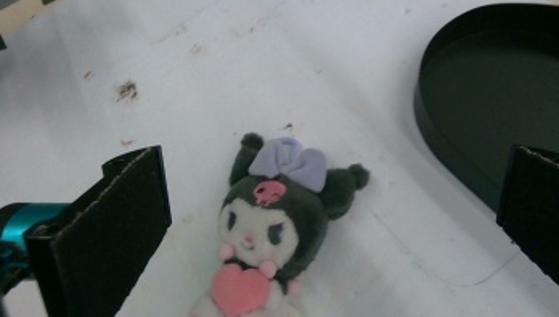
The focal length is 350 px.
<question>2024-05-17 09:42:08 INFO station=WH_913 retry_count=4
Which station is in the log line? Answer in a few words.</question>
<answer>Station WH_913</answer>
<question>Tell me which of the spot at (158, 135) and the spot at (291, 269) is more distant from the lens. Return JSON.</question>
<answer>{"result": "spot at (158, 135)"}</answer>
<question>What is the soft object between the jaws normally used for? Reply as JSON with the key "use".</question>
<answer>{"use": "playing or decoration"}</answer>
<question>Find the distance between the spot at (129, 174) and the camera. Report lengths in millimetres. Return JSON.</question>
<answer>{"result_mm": 75}</answer>
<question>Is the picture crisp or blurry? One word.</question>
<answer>Blurry</answer>
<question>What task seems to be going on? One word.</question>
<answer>Grasping</answer>
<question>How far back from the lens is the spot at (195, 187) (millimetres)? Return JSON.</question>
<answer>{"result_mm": 267}</answer>
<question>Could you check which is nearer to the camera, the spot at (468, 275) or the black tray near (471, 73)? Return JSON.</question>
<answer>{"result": "spot at (468, 275)"}</answer>
